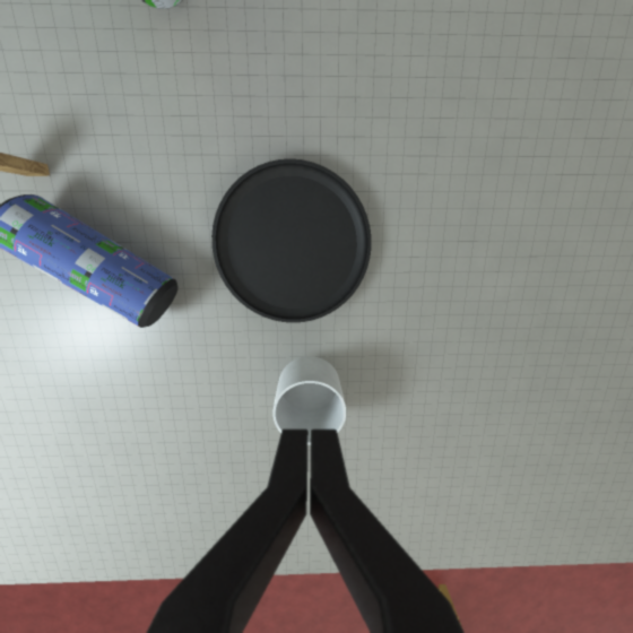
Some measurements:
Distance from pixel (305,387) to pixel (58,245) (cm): 25.2
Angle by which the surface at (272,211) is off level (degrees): 0
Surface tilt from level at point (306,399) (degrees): 0
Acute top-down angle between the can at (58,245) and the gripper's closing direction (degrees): 33
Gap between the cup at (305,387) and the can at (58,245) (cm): 13.2
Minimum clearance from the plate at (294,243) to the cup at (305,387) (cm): 4.2
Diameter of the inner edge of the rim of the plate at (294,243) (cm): 14.1
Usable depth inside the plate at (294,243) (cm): 0.9
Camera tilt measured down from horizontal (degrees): 74
